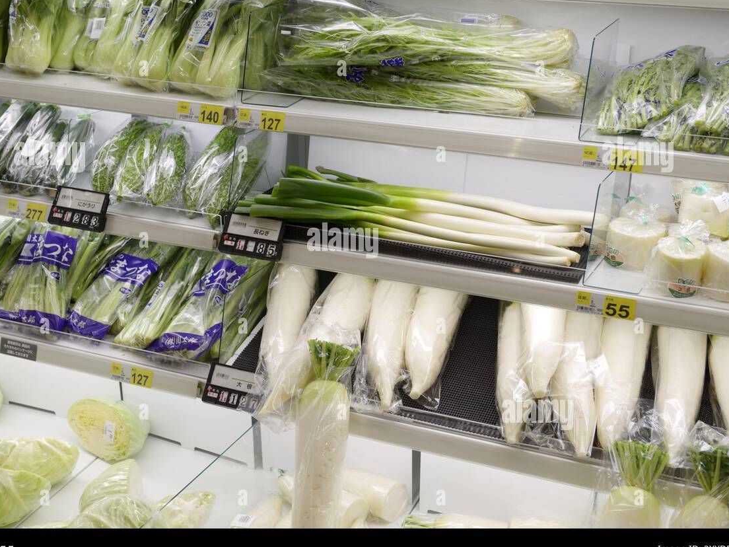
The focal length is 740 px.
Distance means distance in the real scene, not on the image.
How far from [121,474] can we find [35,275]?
75 cm

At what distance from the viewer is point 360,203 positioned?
7.18ft

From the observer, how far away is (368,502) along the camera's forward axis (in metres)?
2.11

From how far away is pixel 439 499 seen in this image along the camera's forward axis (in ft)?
7.25

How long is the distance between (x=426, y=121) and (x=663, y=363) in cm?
91

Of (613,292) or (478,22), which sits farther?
(478,22)

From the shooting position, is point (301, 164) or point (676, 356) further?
point (301, 164)

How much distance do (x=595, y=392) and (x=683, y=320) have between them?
305 mm

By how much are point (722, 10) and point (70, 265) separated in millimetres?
2224

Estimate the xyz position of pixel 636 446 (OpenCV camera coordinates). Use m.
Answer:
(0.63, 0.41, 1.75)

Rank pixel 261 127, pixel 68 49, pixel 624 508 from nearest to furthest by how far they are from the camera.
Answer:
pixel 624 508 → pixel 261 127 → pixel 68 49

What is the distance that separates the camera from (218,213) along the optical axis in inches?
89.4

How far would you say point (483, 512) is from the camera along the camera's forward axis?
2146mm

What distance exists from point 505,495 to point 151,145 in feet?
5.34

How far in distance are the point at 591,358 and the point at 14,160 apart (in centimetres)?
201

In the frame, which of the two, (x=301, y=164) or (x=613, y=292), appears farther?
(x=301, y=164)

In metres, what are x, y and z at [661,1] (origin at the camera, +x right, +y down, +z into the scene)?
(0.68, -0.62, 1.72)

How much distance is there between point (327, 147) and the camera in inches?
104

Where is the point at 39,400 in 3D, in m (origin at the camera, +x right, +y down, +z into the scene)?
(-1.33, 0.52, 2.99)

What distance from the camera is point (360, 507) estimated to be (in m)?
2.05

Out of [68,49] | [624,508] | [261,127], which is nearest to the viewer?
[624,508]

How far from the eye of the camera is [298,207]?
217 cm

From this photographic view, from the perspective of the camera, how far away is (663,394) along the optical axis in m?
1.94
